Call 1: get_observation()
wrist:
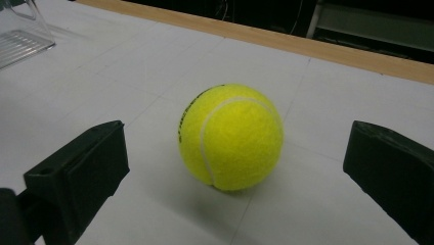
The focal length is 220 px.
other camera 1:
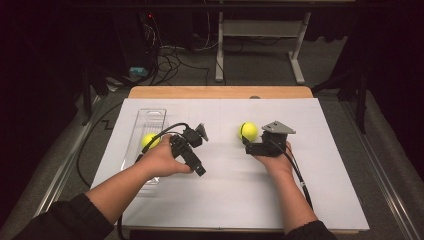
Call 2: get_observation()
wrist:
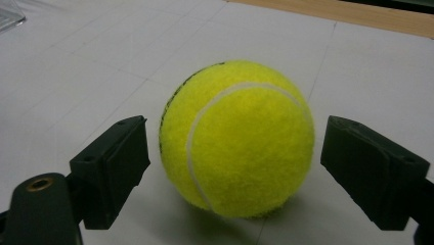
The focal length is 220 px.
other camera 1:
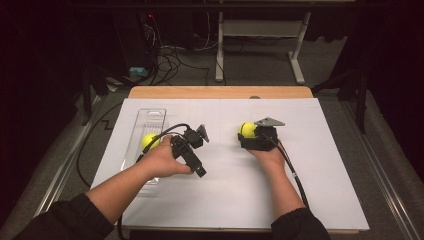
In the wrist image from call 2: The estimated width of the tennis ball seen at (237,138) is 5.6 cm.
